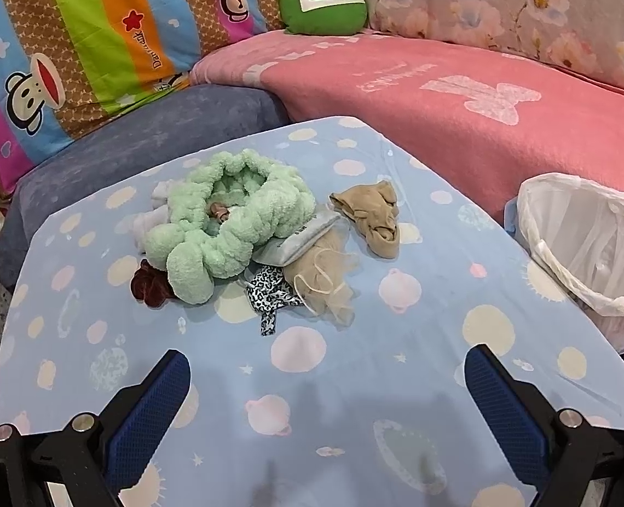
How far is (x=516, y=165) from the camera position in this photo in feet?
1.497

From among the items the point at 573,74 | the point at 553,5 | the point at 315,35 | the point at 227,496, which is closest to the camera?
the point at 227,496

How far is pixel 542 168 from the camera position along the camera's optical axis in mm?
426

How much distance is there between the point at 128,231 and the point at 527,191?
545 millimetres

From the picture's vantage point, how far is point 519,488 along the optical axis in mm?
167

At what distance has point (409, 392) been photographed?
0.241 meters

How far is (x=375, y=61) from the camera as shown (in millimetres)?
768

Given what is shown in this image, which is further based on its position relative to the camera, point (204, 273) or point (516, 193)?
point (516, 193)

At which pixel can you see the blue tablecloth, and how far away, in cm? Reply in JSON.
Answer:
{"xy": [324, 388], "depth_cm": 25.3}

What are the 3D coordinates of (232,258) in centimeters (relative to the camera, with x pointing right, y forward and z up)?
(-7.1, 29.4, -0.5)

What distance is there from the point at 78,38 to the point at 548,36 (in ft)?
4.561

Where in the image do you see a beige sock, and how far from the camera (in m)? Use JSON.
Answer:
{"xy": [373, 218], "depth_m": 0.338}

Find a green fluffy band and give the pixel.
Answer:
(225, 224)

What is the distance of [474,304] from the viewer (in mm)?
288

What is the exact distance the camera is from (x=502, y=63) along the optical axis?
75.5cm

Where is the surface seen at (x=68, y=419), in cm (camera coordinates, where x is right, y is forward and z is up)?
(-24.0, 23.6, -16.3)

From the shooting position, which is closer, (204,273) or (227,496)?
(227,496)

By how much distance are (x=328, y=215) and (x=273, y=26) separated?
1214 mm

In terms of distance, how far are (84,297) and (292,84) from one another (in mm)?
656

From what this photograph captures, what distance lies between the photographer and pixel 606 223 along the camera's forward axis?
36.4 cm
